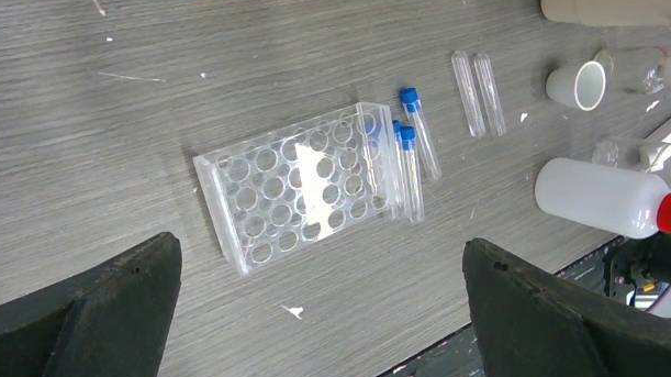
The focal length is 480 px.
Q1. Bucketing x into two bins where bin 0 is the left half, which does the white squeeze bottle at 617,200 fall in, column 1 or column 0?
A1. column 1

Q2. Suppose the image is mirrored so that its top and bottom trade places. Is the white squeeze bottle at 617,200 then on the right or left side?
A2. right

